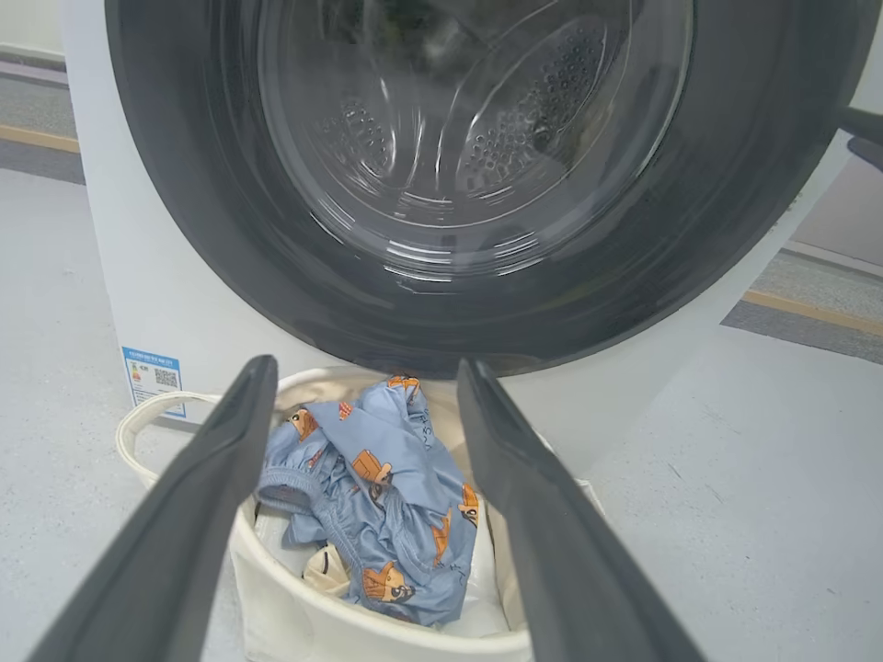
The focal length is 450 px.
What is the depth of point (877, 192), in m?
1.25
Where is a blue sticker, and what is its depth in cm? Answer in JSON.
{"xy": [152, 375], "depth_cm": 56.4}
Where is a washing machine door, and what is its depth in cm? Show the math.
Location: (210, 183)
Endpoints: (155, 188), (798, 188)
Span in pixels = 798 - 155 = 643 px
Physical span ~ 48.1 cm
Distance from the camera = focal length * physical span / span in pixels = 450 * 48.1 / 643 = 33.7 cm
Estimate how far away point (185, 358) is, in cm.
53.5
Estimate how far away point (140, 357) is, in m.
0.55
